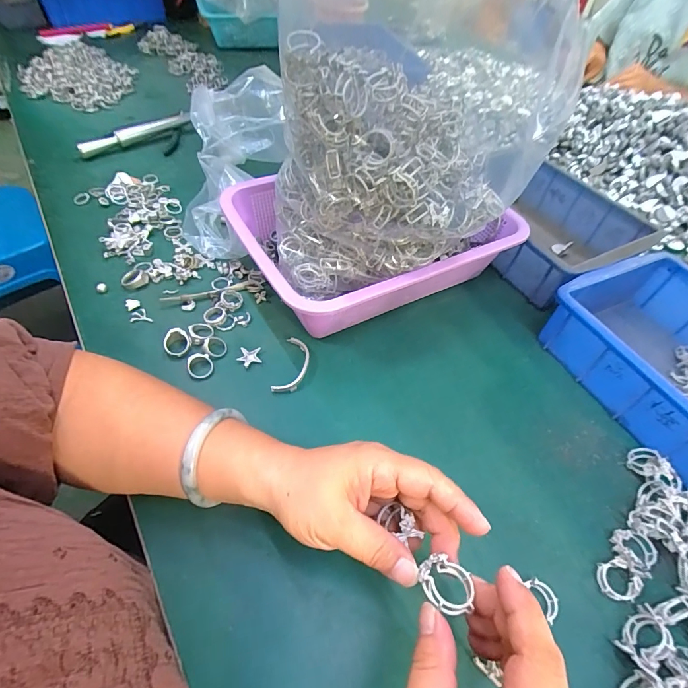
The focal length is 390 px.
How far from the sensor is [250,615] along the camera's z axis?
262 mm

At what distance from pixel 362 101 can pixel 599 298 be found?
336mm

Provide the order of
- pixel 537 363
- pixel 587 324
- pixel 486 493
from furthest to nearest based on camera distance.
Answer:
pixel 537 363 → pixel 587 324 → pixel 486 493

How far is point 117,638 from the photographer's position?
18.5 cm

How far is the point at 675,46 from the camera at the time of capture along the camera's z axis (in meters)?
0.887

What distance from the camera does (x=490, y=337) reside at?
440mm

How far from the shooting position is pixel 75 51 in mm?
754

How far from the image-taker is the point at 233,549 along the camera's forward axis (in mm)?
282

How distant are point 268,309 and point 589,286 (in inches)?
13.41

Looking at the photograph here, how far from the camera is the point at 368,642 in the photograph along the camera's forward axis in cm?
25.4

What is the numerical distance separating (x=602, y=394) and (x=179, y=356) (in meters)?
0.417

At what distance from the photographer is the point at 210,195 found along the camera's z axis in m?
0.493

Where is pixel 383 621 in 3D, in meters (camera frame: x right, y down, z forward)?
(0.027, 0.187, 0.261)

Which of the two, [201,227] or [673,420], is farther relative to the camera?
[201,227]

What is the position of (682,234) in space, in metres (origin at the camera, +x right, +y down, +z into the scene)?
(0.497, -0.161, 0.568)

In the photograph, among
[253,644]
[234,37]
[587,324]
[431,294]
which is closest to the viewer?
[253,644]

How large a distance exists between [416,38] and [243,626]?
1419mm

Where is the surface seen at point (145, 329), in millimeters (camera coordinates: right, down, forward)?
(-205, -15, 400)

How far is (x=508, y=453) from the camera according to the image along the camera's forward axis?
1.145 feet

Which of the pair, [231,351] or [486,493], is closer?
[486,493]

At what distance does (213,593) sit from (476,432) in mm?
249

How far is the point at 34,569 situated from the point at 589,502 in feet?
1.242

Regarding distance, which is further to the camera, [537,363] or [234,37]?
[234,37]
